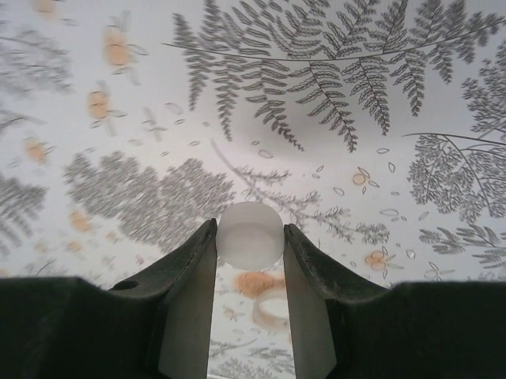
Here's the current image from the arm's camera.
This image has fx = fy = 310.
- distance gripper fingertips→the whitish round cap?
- roughly 0.5 inches
